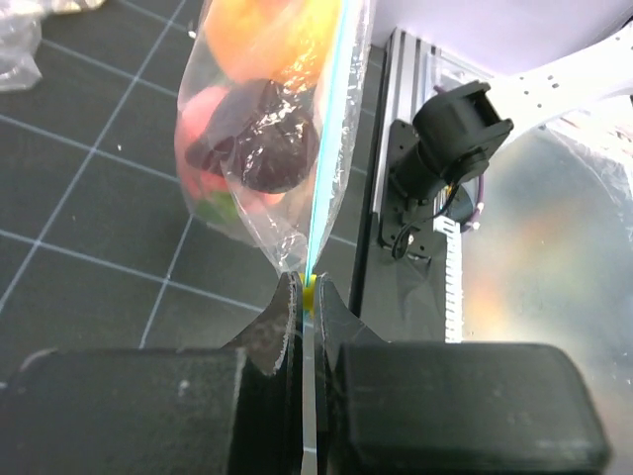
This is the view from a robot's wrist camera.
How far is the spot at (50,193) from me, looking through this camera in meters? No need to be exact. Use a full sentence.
The estimated depth of the spot at (50,193) from the camera is 0.34 m.
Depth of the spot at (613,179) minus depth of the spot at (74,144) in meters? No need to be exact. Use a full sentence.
Relative to the spot at (74,144), the spot at (613,179) is further back by 0.34 m.
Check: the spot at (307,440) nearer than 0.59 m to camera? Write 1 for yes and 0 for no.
1
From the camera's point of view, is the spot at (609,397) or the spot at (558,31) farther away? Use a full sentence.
Given the spot at (558,31) and the spot at (609,397), the farther one from the lens is the spot at (558,31).
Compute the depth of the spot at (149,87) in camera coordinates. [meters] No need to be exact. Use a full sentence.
In this image, the depth of the spot at (149,87) is roughly 0.42 m.
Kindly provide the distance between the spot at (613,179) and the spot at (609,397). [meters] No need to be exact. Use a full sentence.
The 3D distance between the spot at (613,179) and the spot at (609,397) comes to 0.41 m.
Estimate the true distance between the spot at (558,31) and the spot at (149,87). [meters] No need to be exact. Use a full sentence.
distance from the spot at (558,31) to the spot at (149,87) is roughly 0.62 m
